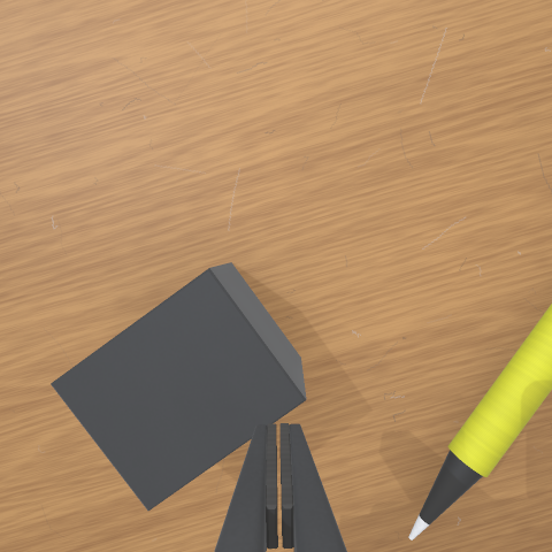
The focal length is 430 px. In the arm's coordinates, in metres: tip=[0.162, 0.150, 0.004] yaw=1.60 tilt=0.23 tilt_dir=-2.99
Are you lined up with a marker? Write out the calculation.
Marker: pixel (526, 382)
Where the gripper would land: (280, 401)
Error right in the image ~ 0.092 m
Error up in the image ~ -0.006 m (as if seen from straight overhead; perspective puts the point's pixel above the landing spot)
Image right, in the arm's axes = (cos(yaw), sin(yaw)) = (cos(1.60), sin(1.60)) = (-0.029, 1.000)
Image up, in the arm's axes = (-sin(yaw), cos(yaw)) = (-1.000, -0.029)
Move = error right * image right + error up * image up = 0.092 * (-0.029, 1.000) + (-0.006) * (-1.000, -0.029) = (0.003, 0.092) m
Target = tip + move = (0.162, 0.150) + (0.003, 0.092) = (0.165, 0.242) m
Distance to move = sqrt(0.003**2 + 0.092**2) = 0.092 m
Lined up (within 0.02 m)? 0.092 >= 0.02, so no
